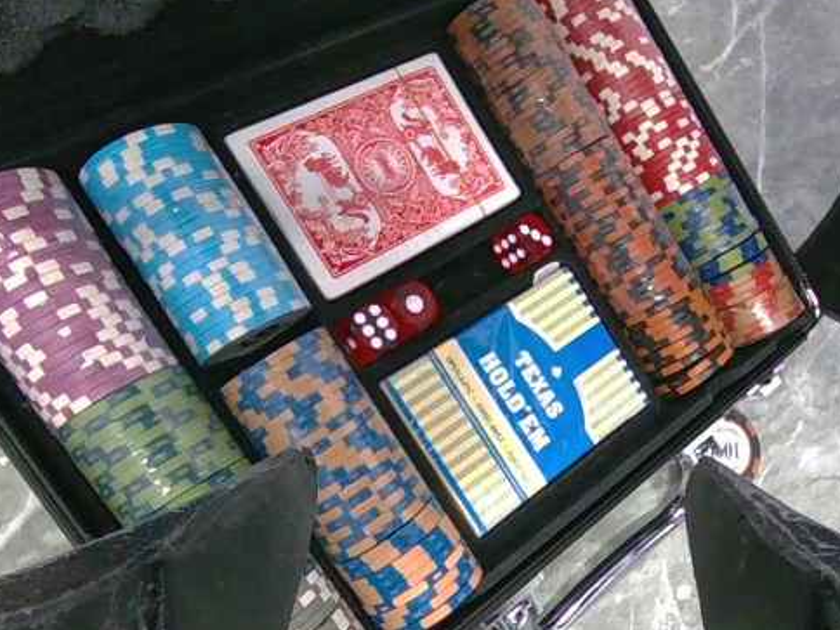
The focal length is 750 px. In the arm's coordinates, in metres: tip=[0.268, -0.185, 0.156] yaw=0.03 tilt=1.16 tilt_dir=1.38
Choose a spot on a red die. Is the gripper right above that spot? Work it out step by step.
Red die: at (521, 243)
Spot straight below the gripper: (370, 493)
Offset right in the image ≈ 0.059 m
Offset up in the image ≈ 0.100 m
Image right, in the arm's axes = (cos(yaw), sin(yaw)) = (cos(0.03), sin(0.03)) = (1.000, 0.030)
Image up, in the arm's axes = (-sin(yaw), cos(yaw)) = (-0.030, 1.000)
Move = offset right × image right + offset up × image up = 0.059 × (1.000, 0.030) + 0.100 × (-0.030, 1.000) = (0.056, 0.102) m
Target = tip + move = (0.268, -0.185) + (0.056, 0.102) = (0.324, -0.083) m
Length of the move = √(0.056² + 0.102²) = 0.116 m
Lined up (within 0.02 m)? 0.116 ≥ 0.02, so no
